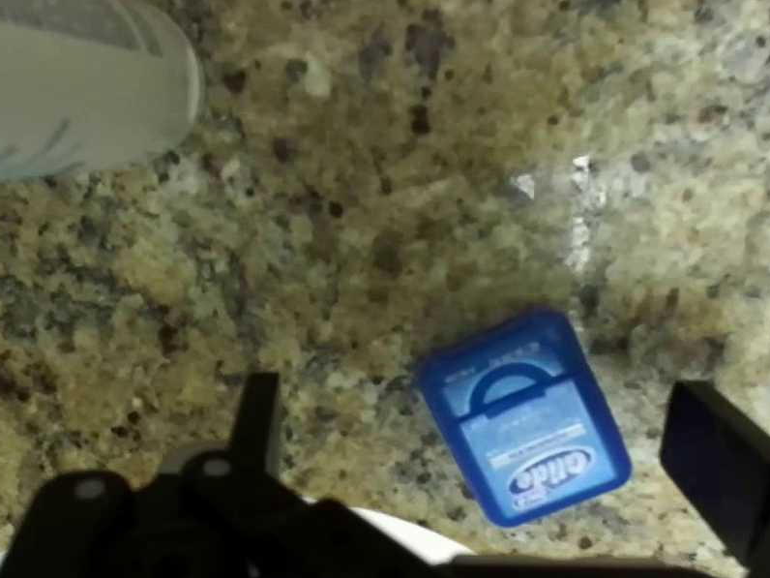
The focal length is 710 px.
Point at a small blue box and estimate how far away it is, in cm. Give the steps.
Pixel: (527, 423)
Endpoints: (482, 331), (564, 508)
Apparent size = sqrt((564 - 482)**2 + (508 - 331)**2) = 195 px
Actual size ~ 5.1 cm
Distance from the camera = focal length * actual size / apparent size = 710 * 5.1 / 195 = 18.6 cm
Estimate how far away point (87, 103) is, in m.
0.123
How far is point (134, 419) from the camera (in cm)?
20.6
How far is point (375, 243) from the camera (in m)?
0.184
